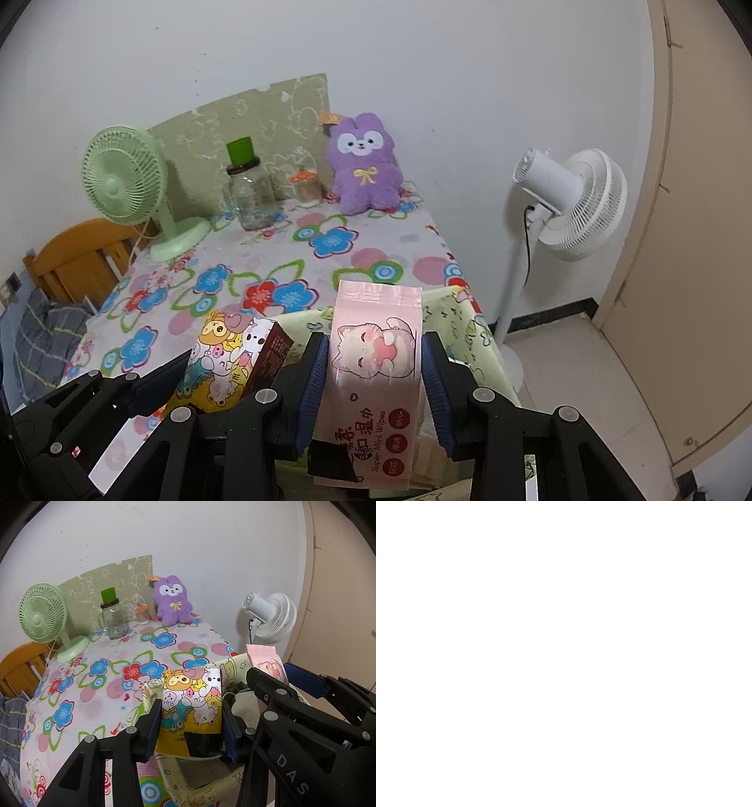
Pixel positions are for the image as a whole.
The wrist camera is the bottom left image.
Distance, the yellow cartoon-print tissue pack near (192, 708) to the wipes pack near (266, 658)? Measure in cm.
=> 8.4
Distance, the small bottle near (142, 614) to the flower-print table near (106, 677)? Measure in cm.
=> 30.0
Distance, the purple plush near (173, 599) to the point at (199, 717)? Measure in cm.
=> 48.3
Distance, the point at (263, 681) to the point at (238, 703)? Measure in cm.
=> 9.3
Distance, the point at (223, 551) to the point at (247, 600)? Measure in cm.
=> 27.0
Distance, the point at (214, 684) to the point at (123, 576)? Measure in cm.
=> 59.2
